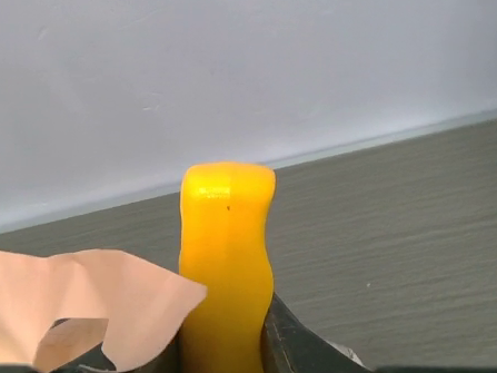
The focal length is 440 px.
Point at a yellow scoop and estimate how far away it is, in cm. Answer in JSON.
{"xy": [226, 196], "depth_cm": 9.6}
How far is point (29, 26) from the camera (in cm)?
44.7
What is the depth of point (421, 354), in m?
0.331
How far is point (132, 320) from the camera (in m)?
0.108
